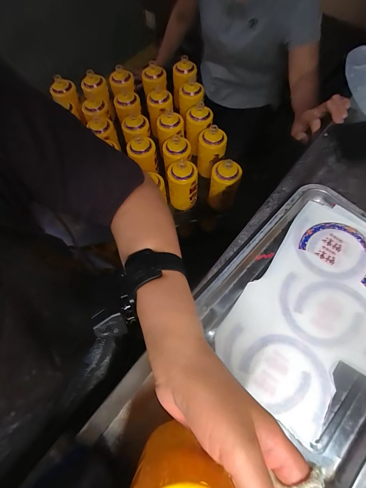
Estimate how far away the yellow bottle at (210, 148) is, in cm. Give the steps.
Edges: (213, 125), (207, 178)
True span: about 18.1 cm
Span in the image = sqrt((213 - 207)^2 + (178 - 125)^2) = 53 px
Focal length: about 250 px
Distance = focal length * true span / span in the image = 250 * 18.1 / 53 = 85.4 cm
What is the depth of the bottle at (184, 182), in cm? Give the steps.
Edges: (182, 159), (182, 211)
True span: about 16.1 cm
Span in the image = 211 - 159 = 52 px
Distance = focal length * true span / span in the image = 250 * 16.1 / 52 = 77.4 cm
